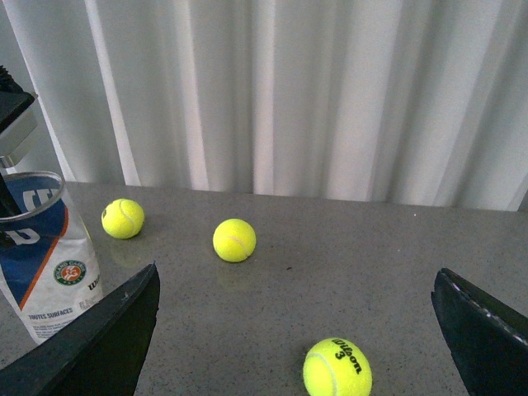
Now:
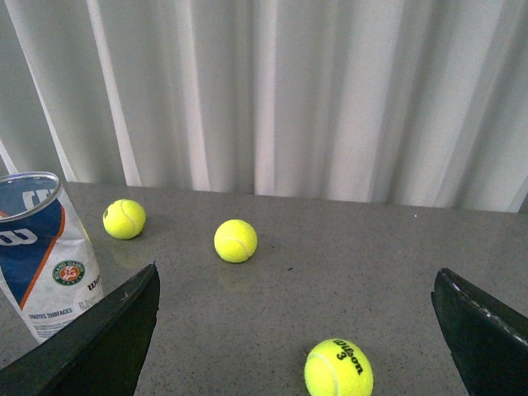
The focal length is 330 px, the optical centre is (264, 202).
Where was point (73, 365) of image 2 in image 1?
on the gripper
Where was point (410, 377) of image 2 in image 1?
[409, 376]
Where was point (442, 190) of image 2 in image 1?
[441, 189]
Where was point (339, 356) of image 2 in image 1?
[338, 356]
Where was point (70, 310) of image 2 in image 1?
[70, 310]
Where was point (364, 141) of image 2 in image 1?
[363, 140]
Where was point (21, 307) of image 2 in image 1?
[20, 307]
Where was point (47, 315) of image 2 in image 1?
[47, 315]
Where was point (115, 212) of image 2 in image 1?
[114, 212]
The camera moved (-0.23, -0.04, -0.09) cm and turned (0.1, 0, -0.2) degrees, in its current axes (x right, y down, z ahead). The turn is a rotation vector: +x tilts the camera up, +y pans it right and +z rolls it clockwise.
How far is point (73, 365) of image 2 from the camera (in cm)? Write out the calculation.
In image 1: it moves with the camera, so can't triangulate
Estimated depth ≈ 6.2 cm
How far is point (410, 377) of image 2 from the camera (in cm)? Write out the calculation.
In image 1: (409, 376)
Lens distortion: small
With the camera's turn undone = (409, 376) rotated by (-0.1, 0, 0.2) degrees = (409, 377)
Parallax in x = 409 - 410 = -1 px, too small to triangulate
Estimated depth ≈ 36.4 cm
